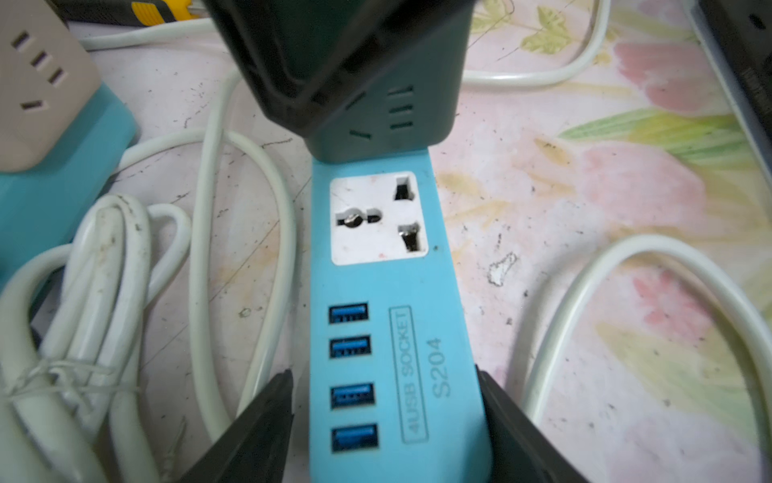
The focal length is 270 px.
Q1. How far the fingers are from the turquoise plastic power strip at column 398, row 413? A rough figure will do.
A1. 0.02 m

